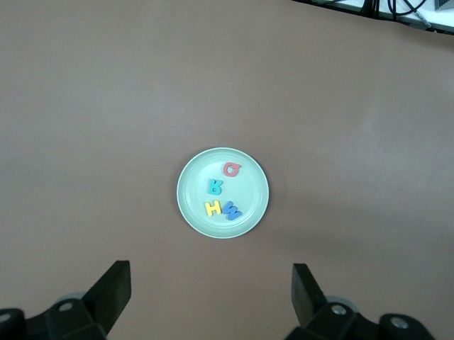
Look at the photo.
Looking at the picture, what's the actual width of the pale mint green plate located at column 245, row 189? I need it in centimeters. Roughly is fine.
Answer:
The pale mint green plate located at column 245, row 189: about 20 centimeters.
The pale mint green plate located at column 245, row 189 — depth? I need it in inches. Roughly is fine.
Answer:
About 24 inches.
